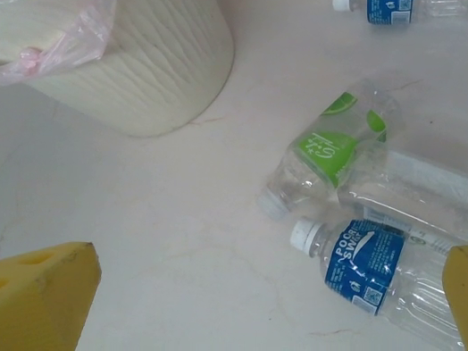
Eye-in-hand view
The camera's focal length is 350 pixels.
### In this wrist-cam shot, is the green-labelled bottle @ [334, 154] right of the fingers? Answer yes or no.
yes

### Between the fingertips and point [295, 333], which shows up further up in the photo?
the fingertips

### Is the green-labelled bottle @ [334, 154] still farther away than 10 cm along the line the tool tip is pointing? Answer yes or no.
yes

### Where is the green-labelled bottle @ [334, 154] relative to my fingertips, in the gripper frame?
right: 5.9 cm, down: 8.5 cm, forward: 20.8 cm

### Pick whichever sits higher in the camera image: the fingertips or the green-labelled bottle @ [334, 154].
the green-labelled bottle @ [334, 154]

